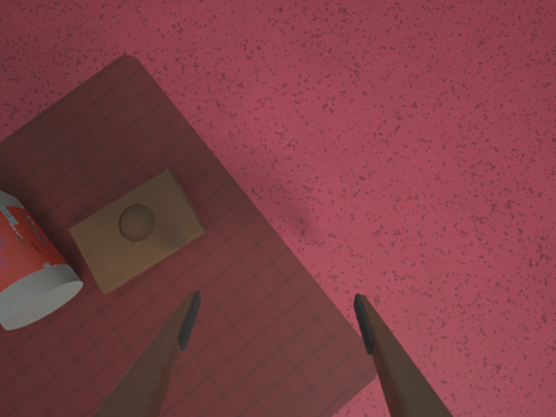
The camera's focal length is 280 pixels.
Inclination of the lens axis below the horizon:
83°
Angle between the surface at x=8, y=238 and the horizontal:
48°
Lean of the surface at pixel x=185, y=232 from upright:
90°
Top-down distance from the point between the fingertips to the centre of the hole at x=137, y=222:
11.3 cm
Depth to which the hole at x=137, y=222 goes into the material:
0.4 cm
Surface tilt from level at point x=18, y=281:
27°
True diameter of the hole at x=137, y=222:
2.7 cm
